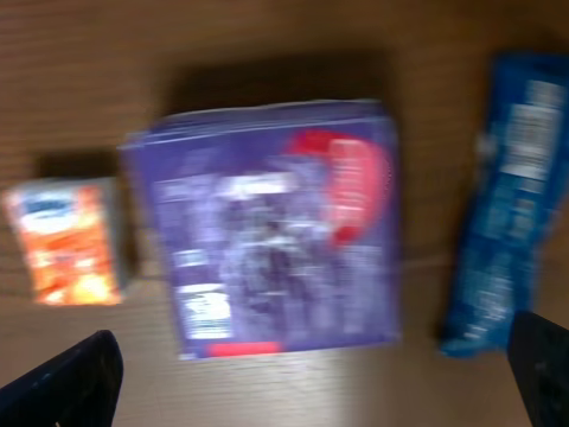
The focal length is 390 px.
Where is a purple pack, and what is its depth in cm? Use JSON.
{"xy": [264, 178], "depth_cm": 17.6}
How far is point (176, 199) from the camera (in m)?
0.181
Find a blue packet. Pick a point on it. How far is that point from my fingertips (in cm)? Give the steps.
Where the fingertips would meet: pixel (301, 353), depth ~ 9.5 cm
Blue packet: pixel (549, 93), depth ~ 19.1 cm
Ahead = object depth - fingertip depth = 19.1 - 9.5 = 9.6 cm
Right of the fingertips ~ 12.4 cm
Down from the fingertips ~ -9.4 cm
Total distance = sqrt(ahead**2 + right**2 + down**2) = sqrt(9.6**2 + 12.4**2 + (-9.4)**2) = 18.3 cm
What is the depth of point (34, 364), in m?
0.278
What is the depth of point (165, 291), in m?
0.258
